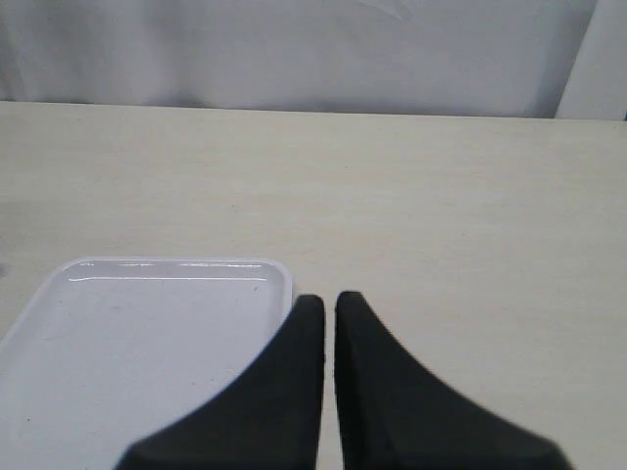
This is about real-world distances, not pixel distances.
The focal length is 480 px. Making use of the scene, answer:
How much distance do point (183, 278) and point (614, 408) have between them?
0.330 m

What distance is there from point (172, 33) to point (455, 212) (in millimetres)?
456

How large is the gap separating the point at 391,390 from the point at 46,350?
0.352 meters

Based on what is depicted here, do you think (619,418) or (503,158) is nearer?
(619,418)

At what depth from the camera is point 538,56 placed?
669 mm

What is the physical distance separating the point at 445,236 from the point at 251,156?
259 mm

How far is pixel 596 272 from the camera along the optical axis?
1.391ft

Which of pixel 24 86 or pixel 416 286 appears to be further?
pixel 24 86

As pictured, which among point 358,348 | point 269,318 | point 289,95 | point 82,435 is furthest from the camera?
point 289,95

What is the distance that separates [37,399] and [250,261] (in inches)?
7.00

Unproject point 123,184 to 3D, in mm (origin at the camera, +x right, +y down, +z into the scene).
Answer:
(-207, -35, 534)

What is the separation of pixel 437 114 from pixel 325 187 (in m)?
0.290

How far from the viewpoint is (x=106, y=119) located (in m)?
0.680

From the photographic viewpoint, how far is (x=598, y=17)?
2.046 ft

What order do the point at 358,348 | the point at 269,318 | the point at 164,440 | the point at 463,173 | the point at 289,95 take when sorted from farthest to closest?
1. the point at 289,95
2. the point at 463,173
3. the point at 269,318
4. the point at 358,348
5. the point at 164,440

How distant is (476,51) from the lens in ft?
2.200

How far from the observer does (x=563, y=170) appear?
1.877 feet

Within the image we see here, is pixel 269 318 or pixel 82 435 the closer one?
pixel 82 435

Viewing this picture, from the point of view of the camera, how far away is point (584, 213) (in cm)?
49.9

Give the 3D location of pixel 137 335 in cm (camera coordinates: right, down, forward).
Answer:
(-13.0, 8.9, 36.3)

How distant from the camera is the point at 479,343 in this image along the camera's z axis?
358 millimetres

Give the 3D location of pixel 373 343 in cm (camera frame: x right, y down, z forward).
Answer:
(1.1, 2.3, 8.9)

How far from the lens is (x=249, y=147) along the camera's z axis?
61.5cm
